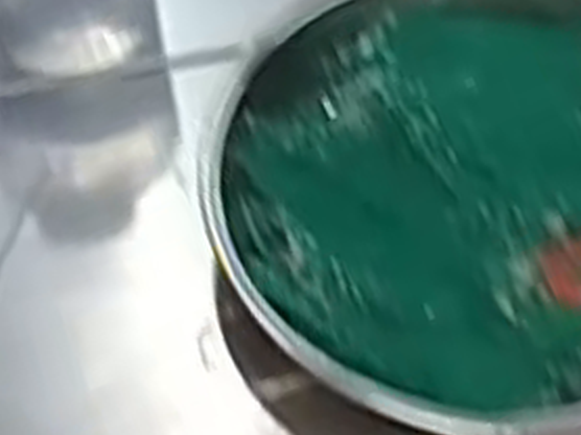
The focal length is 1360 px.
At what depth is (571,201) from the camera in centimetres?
48.8

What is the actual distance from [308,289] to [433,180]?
0.187 ft

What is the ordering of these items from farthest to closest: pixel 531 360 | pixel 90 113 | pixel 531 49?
pixel 90 113, pixel 531 49, pixel 531 360

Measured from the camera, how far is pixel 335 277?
1.472ft

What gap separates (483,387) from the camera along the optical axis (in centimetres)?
43.7

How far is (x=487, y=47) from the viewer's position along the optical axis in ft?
1.651

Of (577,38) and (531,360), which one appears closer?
(531,360)

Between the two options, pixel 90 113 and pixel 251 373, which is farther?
pixel 90 113

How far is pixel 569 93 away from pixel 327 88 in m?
0.088

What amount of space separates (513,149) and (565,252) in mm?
41

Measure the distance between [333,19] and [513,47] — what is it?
67 millimetres

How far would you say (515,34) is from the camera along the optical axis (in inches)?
19.88

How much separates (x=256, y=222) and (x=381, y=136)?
0.055m

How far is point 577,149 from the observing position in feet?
1.617

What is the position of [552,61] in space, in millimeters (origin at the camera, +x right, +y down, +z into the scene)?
(95, -56, 501)

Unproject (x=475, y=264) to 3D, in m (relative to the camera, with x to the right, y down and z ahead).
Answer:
(0.061, 0.016, 0.454)

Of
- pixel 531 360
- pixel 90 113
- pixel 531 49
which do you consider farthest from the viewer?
pixel 90 113

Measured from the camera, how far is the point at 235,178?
47.7cm

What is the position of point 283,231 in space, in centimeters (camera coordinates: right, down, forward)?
(-0.3, 0.5, 46.4)

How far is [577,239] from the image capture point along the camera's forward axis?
18.84 inches

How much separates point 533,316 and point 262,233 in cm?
9.6

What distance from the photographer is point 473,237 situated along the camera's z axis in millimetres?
456
